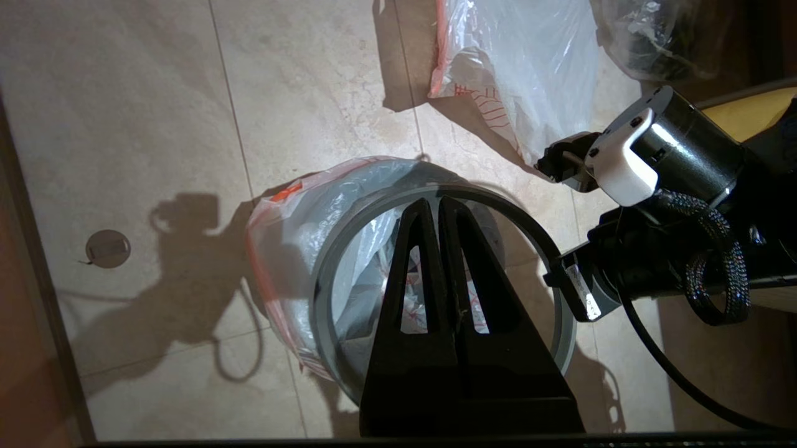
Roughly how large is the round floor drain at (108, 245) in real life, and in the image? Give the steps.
True span ≈ 5.9 cm
Endpoints: (108, 229), (108, 267)
Span in pixels = 267 - 229 = 38 px
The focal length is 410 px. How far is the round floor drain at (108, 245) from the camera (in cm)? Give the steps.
Depth = focal length × true span / span in pixels = 410 × 5.9 / 38 = 63.7 cm
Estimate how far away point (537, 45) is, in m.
0.555
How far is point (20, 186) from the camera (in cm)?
59.4
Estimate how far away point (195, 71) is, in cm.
65.8
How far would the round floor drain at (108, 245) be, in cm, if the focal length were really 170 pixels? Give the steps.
Depth = focal length × true span / span in pixels = 170 × 5.9 / 38 = 26.4 cm
